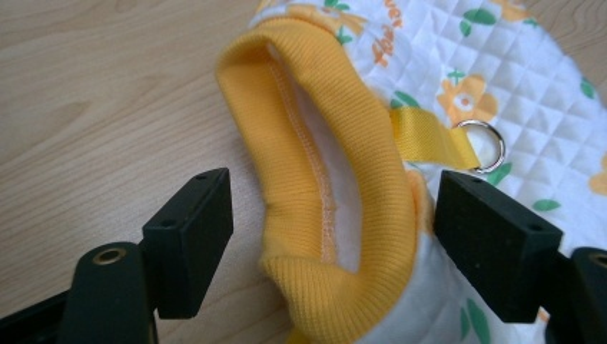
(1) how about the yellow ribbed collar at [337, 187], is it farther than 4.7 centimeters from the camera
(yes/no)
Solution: Yes.
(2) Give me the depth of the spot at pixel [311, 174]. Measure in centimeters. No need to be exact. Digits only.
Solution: 12
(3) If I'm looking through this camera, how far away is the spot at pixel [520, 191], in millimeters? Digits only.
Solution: 124
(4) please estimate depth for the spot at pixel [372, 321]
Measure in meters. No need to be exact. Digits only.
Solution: 0.08
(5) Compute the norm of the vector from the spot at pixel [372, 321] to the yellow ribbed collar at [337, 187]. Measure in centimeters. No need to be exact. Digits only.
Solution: 5
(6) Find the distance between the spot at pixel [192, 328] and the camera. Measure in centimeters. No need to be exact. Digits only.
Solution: 11
